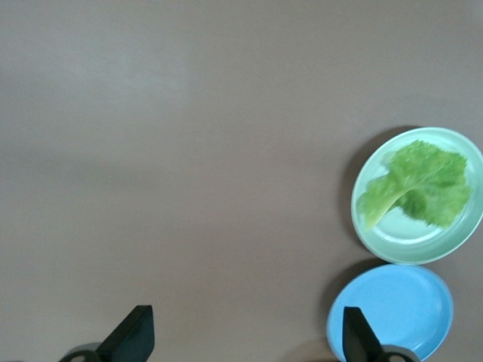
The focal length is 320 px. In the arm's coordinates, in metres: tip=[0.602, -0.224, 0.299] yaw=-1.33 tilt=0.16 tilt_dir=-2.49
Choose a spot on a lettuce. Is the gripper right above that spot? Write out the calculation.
Lettuce: at (425, 182)
Going straight down, the gripper lands at: (247, 197)
Error right in the image ≈ 0.251 m
Error up in the image ≈ 0.019 m
Image right, in the arm's axes = (cos(yaw), sin(yaw)) = (cos(-1.33), sin(-1.33)) = (0.238, -0.971)
Image up, in the arm's axes = (-sin(yaw), cos(yaw)) = (0.971, 0.238)
Move = error right × image right + error up × image up = 0.251 × (0.238, -0.971) + 0.019 × (0.971, 0.238) = (0.078, -0.239) m
Target = tip + move = (0.602, -0.224) + (0.078, -0.239) = (0.680, -0.463) m
Distance to move = √(0.078² + (-0.239)²) = 0.251 m
Lined up (within 0.02 m)? 0.251 ≥ 0.02, so no
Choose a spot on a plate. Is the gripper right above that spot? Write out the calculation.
Plate: at (401, 238)
Going straight down, the gripper lands at: (247, 197)
Error right in the image ≈ 0.229 m
Error up in the image ≈ -0.070 m
Image right, in the arm's axes = (cos(yaw), sin(yaw)) = (cos(-1.33), sin(-1.33)) = (0.238, -0.971)
Image up, in the arm's axes = (-sin(yaw), cos(yaw)) = (0.971, 0.238)
Move = error right × image right + error up × image up = 0.229 × (0.238, -0.971) + (-0.070) × (0.971, 0.238) = (-0.013, -0.239) m
Target = tip + move = (0.602, -0.224) + (-0.013, -0.239) = (0.589, -0.463) m
Distance to move = √((-0.013)² + (-0.239)²) = 0.239 m
Lined up (within 0.02 m)? 0.239 ≥ 0.02, so no
